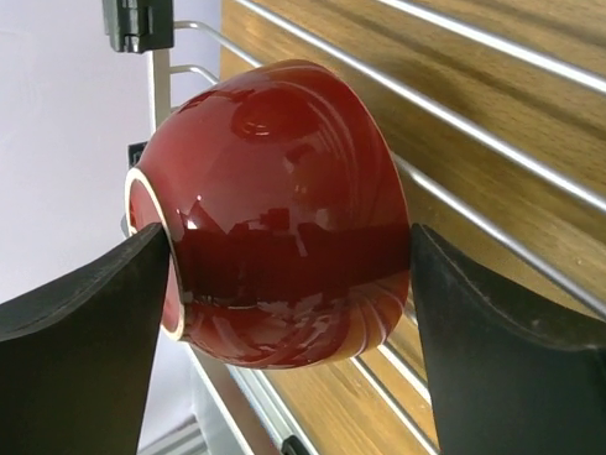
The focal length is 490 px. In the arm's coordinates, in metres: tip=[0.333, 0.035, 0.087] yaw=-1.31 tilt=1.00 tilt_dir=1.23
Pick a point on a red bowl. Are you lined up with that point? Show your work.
Red bowl: pixel (268, 179)
Spot straight below the gripper: (441, 182)
Offset right in the image ~ 0.008 m (measured in the arm's xy plane; from this camera angle, the point appears left of the landing spot)
Offset up in the image ~ 0.025 m
Image right, in the arm's axes = (cos(yaw), sin(yaw)) = (cos(-1.31), sin(-1.31)) = (0.258, -0.966)
Image up, in the arm's axes = (-sin(yaw), cos(yaw)) = (0.966, 0.258)
Move = offset right * image right + offset up * image up = 0.008 * (0.258, -0.966) + 0.025 * (0.966, 0.258) = (0.026, -0.001) m
Target = tip + move = (0.333, 0.035) + (0.026, -0.001) = (0.359, 0.034) m
Distance to move = sqrt(0.026**2 + (-0.001)**2) = 0.026 m
Lined up (within 0.02 m)? 0.026 >= 0.02, so no
